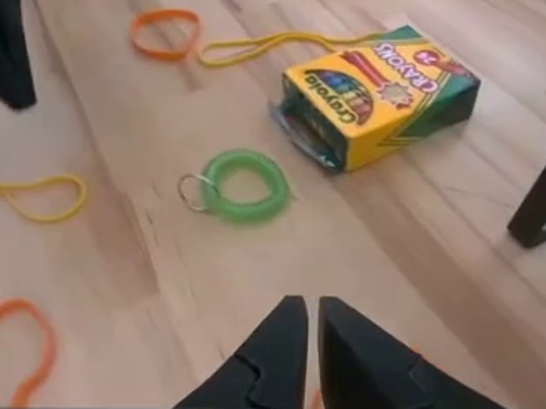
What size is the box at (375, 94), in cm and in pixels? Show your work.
True size ≈ 11.1 cm
Edges: (289, 134), (453, 59)
Size in pixels = √((453 − 289)² + (134 − 59)²) = 180 px
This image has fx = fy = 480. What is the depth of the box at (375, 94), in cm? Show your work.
Distance from the camera = focal length × true size ÷ size in pixels = 480 × 11.1 ÷ 180 = 29.6 cm
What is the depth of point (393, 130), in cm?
27.3
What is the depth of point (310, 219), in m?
0.262
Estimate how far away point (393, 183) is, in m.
0.275
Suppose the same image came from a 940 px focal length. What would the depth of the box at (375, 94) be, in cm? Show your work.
Distance from the camera = focal length × true size ÷ size in pixels = 940 × 11.1 ÷ 180 = 58.0 cm
